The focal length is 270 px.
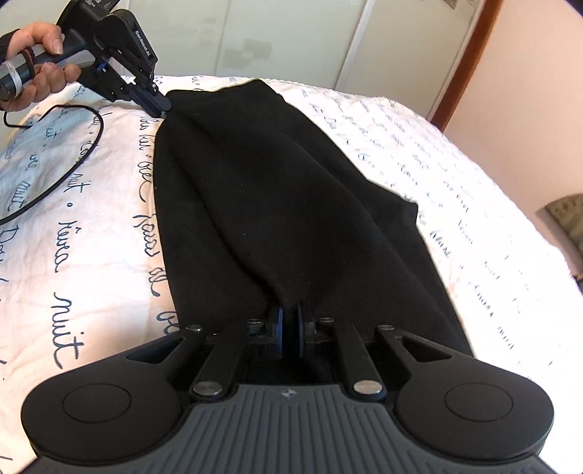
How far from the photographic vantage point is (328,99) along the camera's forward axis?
454mm

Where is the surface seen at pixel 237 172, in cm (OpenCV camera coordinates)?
(-3.6, -5.2, 18.7)

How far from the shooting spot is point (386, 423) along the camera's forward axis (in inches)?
1.71

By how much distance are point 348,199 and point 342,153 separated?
12.1 cm

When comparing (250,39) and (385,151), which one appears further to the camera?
(250,39)

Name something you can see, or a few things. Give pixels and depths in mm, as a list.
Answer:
- bedspread [91,226]: 151 mm

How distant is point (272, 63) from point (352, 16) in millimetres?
334

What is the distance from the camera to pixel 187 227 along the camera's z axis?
0.520 feet

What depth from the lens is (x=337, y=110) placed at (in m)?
0.429

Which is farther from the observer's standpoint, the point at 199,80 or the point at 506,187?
the point at 506,187

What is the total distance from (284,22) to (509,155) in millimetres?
1166

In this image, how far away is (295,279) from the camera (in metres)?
0.148

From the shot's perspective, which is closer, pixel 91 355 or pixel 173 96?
pixel 91 355

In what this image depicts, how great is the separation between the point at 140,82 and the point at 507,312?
18.58 inches

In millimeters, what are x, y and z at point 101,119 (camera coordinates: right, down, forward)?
(-219, -147, 235)

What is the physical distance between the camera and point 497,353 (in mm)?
175

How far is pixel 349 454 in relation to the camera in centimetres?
3.7

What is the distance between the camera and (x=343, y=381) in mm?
60
